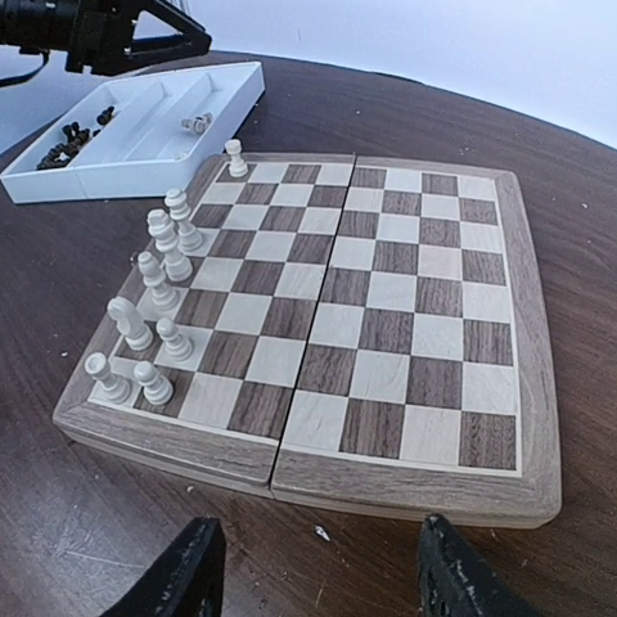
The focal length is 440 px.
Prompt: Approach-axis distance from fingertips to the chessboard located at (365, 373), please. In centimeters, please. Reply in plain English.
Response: Looking down the gripper's axis, the fingertips are behind the chessboard located at (365, 373) by 13.5 centimeters.

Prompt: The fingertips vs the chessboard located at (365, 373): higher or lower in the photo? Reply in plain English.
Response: In the photo, the fingertips appear lower than the chessboard located at (365, 373).

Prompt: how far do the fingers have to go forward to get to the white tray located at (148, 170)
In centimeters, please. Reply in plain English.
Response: Projected onto the approach axis, the distance from the fingertips to the white tray located at (148, 170) comes to 33.7 centimeters.

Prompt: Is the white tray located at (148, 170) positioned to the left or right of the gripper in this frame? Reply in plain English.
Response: The white tray located at (148, 170) lies to the gripper's left.

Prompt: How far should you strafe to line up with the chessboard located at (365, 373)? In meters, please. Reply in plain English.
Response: Laterally, the chessboard located at (365, 373) lies away from the gripper tips by 0.027 meters right.

